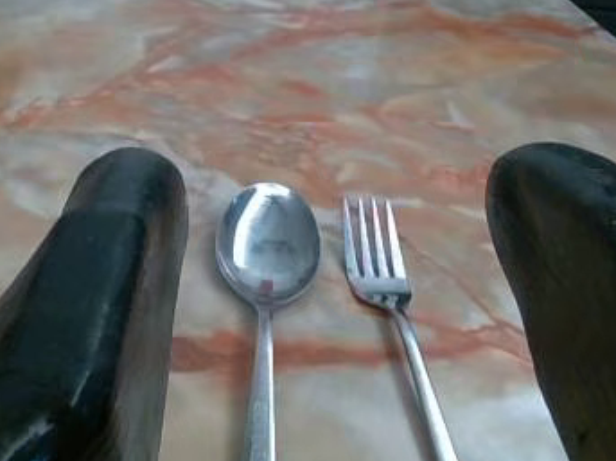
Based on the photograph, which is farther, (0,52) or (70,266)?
(0,52)

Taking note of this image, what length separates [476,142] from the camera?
386 mm

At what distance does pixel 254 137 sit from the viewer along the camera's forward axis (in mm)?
357

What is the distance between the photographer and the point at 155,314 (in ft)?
0.26

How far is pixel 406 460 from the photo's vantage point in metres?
0.21

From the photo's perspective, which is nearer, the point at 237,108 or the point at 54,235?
the point at 54,235

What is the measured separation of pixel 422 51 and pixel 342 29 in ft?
0.19

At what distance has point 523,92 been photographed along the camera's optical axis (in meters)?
0.45

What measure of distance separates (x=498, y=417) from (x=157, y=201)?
0.585 feet

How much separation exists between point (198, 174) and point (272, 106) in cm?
8.3

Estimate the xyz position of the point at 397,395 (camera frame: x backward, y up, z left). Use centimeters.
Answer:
(-23.5, -5.2, -2.8)

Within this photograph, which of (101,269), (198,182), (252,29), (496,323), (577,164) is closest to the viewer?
(101,269)

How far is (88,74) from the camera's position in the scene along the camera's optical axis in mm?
387

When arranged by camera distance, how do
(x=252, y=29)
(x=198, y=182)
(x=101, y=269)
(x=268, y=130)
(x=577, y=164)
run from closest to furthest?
(x=101, y=269) → (x=577, y=164) → (x=198, y=182) → (x=268, y=130) → (x=252, y=29)

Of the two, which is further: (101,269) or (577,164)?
(577,164)

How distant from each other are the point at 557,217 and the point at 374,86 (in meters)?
0.35

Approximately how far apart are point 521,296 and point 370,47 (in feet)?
1.32

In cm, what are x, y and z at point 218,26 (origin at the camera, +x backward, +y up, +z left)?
(-47.6, 13.8, 6.1)

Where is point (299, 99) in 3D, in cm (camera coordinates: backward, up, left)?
(-39.9, 7.3, 0.5)

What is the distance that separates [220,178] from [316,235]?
65mm

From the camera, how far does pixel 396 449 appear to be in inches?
8.60

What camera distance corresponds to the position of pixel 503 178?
10.3 centimetres

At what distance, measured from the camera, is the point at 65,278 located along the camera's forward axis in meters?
0.07
